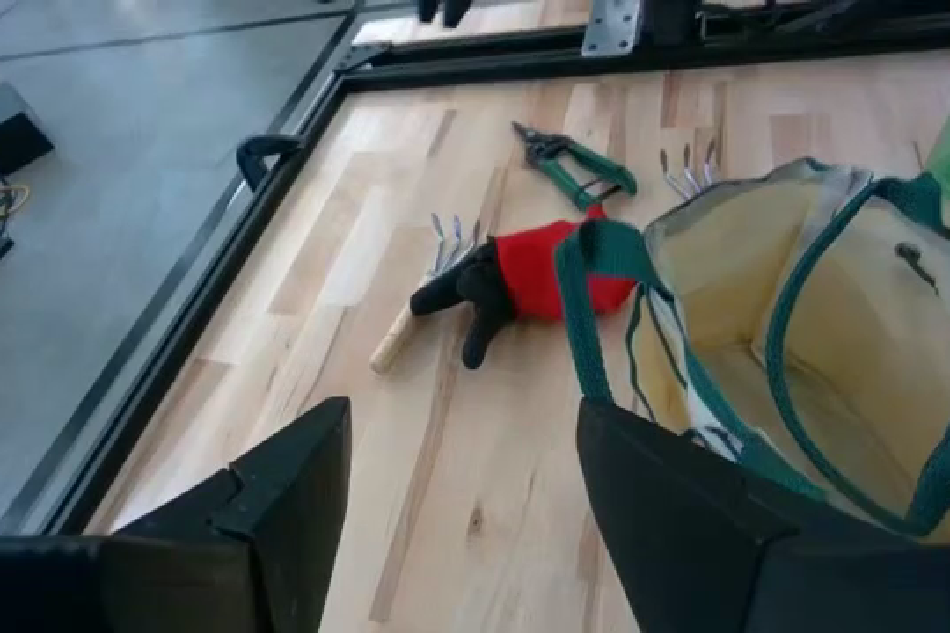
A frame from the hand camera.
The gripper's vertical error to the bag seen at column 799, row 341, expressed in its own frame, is 2.8 in down.
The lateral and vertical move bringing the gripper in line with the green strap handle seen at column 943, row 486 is 6.3 in right and 2.2 in down.
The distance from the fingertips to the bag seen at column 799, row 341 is 12.4 in.
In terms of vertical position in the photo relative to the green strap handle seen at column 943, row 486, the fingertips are further up.
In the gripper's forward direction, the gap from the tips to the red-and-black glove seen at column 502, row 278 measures 11.6 in.
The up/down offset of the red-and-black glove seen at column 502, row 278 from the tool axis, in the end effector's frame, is 2.2 in down.
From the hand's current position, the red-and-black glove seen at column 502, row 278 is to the right.
